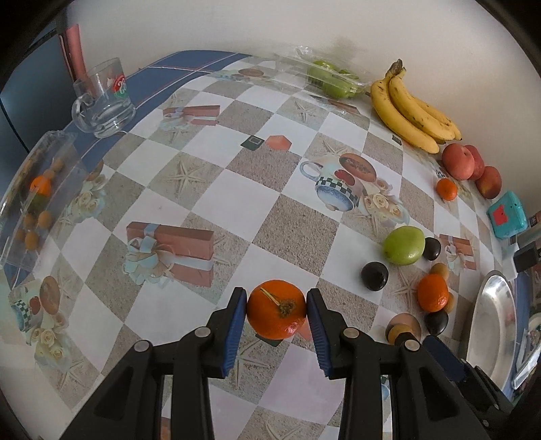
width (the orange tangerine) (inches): 1.4
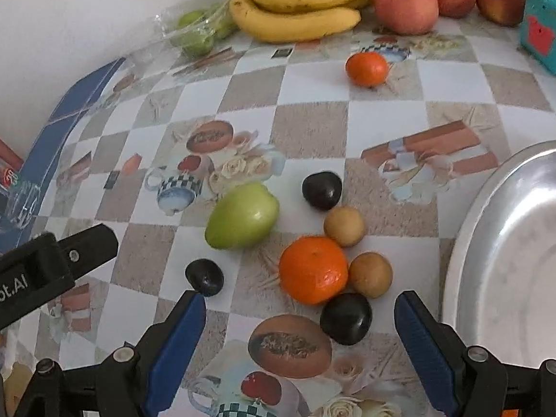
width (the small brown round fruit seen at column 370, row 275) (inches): 1.0
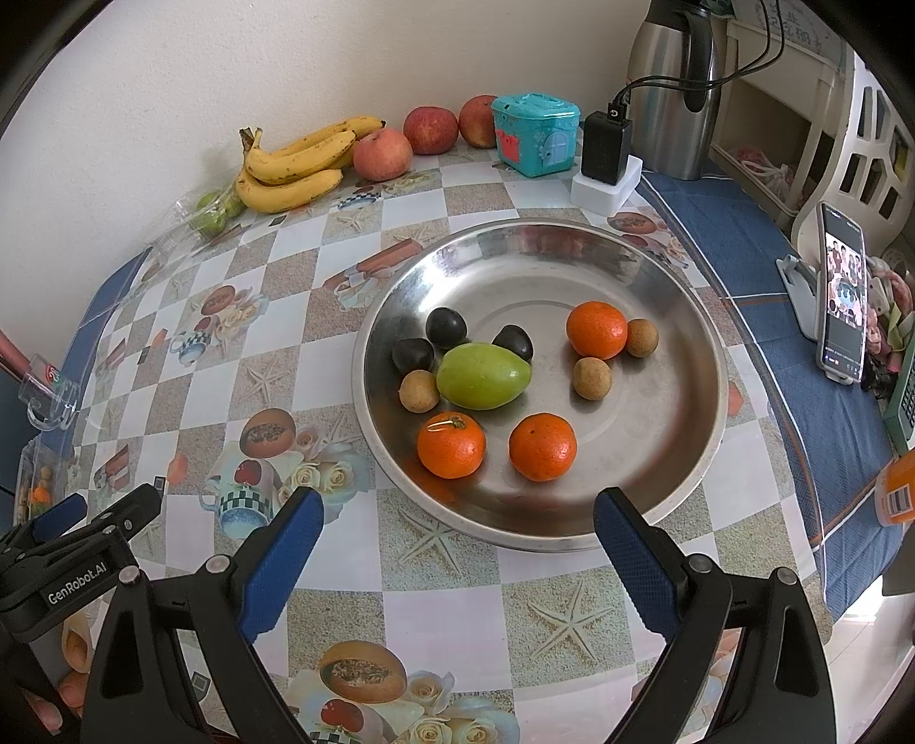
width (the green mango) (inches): 2.0
